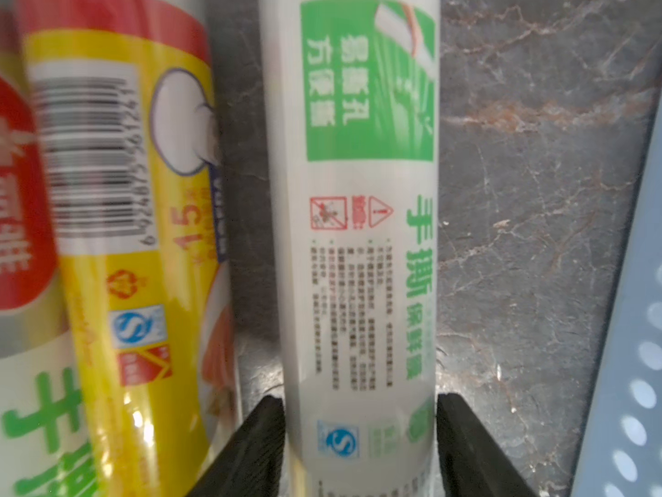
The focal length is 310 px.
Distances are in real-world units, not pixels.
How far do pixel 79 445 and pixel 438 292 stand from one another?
0.123 metres

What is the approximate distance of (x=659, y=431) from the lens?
0.345ft

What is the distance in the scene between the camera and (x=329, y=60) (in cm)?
6.7

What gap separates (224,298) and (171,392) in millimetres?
26

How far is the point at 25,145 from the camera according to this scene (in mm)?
79

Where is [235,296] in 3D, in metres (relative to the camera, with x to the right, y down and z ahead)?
(-0.036, 0.017, 0.120)

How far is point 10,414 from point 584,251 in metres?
0.196

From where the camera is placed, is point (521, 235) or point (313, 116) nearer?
point (313, 116)

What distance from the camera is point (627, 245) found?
126mm

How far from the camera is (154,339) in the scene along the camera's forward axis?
8.2cm

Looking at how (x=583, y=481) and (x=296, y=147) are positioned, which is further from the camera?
(x=583, y=481)

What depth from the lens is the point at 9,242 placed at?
0.078 metres

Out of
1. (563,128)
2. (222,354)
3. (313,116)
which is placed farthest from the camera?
(563,128)

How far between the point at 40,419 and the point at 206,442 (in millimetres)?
40

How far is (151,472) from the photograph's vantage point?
87 millimetres

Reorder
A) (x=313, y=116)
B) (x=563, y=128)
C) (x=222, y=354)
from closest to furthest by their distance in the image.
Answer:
(x=313, y=116) < (x=222, y=354) < (x=563, y=128)

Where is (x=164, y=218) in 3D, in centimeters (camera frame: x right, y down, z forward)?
(-4.1, -0.7, 7.9)

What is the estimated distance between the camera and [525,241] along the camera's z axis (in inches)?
4.86

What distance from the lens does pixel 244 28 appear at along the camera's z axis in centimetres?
10.6

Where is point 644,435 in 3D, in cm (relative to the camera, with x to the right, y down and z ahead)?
(12.0, 6.7, 11.0)

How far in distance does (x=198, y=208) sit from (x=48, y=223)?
0.036 meters

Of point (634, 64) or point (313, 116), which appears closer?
point (313, 116)

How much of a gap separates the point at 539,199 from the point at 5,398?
177mm
